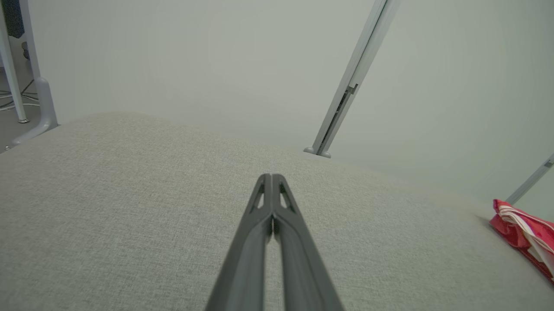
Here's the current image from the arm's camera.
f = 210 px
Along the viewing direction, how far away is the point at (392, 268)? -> 237 mm
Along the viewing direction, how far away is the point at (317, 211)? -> 280 mm
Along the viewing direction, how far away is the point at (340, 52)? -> 638 mm
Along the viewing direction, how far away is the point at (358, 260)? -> 233 mm
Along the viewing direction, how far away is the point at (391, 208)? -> 345 mm
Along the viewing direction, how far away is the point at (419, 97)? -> 710 mm
